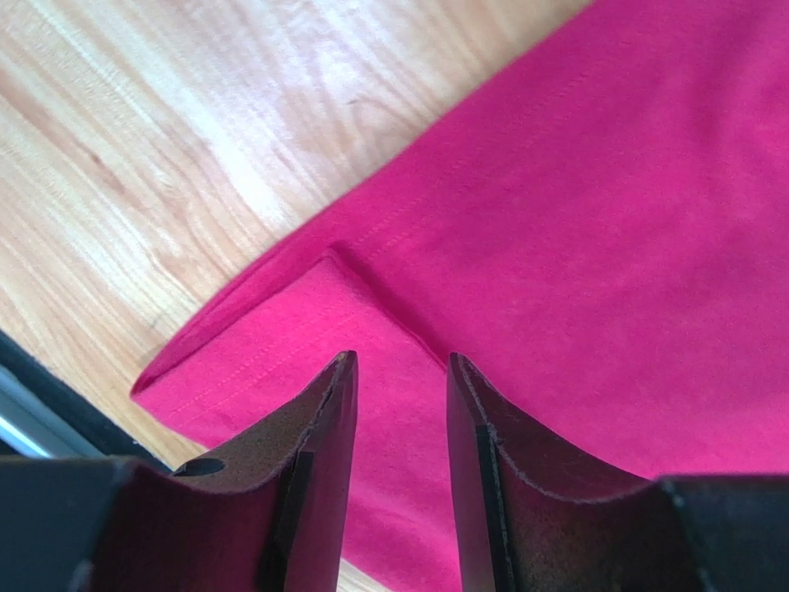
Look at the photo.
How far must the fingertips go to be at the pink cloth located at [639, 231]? 3.5 inches
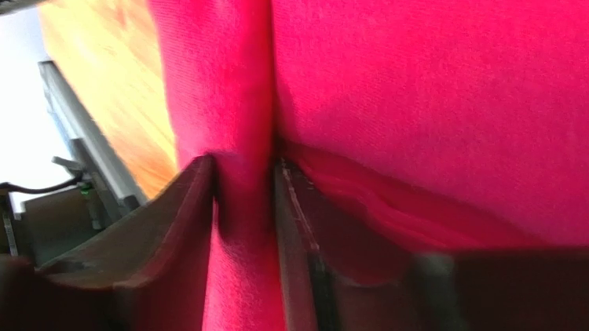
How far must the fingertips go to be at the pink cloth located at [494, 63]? 3.2 inches
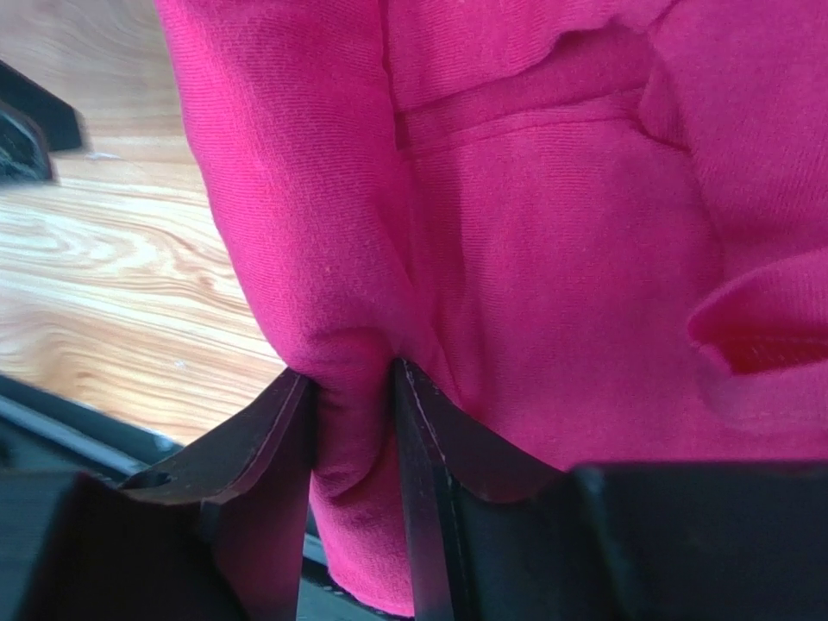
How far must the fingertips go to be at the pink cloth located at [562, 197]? 2.7 inches
